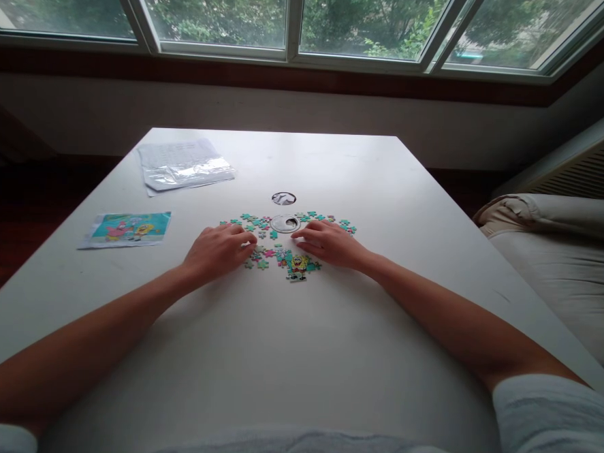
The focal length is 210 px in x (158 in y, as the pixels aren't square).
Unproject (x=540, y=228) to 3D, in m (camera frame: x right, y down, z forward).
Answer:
(1.156, 0.015, 1.101)

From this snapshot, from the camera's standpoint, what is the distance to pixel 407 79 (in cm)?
120.0

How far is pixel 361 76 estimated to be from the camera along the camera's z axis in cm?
116.9

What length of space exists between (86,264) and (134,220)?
13.4 cm

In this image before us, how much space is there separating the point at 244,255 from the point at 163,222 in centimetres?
23.1

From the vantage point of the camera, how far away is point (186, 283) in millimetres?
288

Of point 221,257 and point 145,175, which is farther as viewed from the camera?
point 145,175

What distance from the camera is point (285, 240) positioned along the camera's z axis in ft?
1.442

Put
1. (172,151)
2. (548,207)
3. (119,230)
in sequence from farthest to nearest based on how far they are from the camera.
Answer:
(548,207) > (172,151) > (119,230)

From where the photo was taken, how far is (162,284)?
11.03 inches

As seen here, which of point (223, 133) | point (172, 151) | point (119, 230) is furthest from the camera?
point (223, 133)

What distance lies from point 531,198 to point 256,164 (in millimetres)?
1328

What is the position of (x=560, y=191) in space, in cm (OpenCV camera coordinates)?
(191.2, -34.2, 167.3)

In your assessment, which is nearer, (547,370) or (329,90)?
(547,370)

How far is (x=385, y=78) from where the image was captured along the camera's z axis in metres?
1.177

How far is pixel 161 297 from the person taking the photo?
10.82 inches

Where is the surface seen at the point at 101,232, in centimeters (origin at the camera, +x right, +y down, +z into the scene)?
(-41.3, 1.8, 41.3)

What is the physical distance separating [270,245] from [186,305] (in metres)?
0.192

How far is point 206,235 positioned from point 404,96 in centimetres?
173.5

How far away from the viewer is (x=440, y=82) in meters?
1.237

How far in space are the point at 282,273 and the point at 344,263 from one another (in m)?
0.114

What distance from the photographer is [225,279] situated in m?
0.367

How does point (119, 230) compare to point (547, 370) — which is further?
point (119, 230)
